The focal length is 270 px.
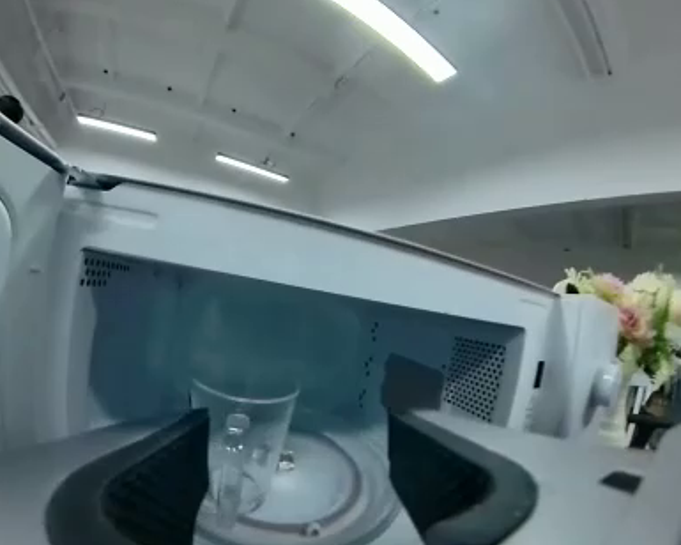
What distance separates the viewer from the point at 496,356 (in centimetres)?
20.5

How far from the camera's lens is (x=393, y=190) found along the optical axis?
12.703 ft

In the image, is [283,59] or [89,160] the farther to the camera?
[89,160]

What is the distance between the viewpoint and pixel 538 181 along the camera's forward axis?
2.253 metres

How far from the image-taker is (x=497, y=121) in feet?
8.669

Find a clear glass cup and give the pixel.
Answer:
(241,448)

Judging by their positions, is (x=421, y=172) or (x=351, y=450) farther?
(x=421, y=172)

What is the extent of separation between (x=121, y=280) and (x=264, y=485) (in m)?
0.183

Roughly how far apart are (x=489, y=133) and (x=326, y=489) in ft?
11.576

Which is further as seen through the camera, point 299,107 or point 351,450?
point 299,107

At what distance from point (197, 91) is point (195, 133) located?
1003 mm

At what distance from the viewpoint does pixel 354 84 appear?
308.1 cm

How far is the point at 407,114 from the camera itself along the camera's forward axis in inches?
135.96

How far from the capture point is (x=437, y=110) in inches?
127.94

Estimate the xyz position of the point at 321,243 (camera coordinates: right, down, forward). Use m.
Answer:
(-0.009, -0.014, 0.125)

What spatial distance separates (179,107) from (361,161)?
323.4 cm

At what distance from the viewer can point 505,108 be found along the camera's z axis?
2.567 metres

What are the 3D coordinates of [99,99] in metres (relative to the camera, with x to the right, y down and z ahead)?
(-3.864, -2.947, 2.929)
